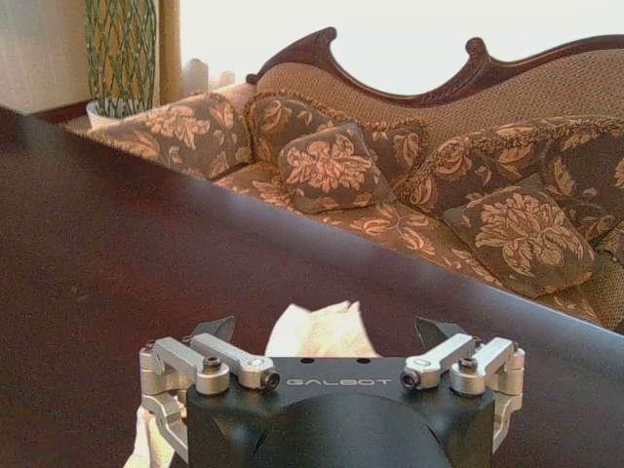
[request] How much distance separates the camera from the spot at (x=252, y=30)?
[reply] About 2.21 meters.
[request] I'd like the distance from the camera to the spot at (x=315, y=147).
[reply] About 1.37 meters.
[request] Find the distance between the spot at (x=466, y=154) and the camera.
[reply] About 1.30 meters.
